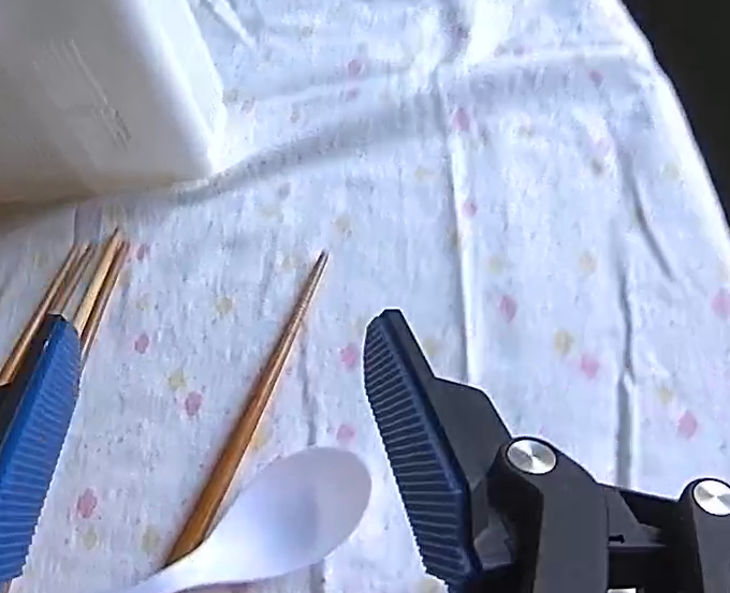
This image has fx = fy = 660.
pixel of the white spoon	column 293, row 508
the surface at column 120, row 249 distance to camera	0.290 m
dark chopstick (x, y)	column 263, row 398
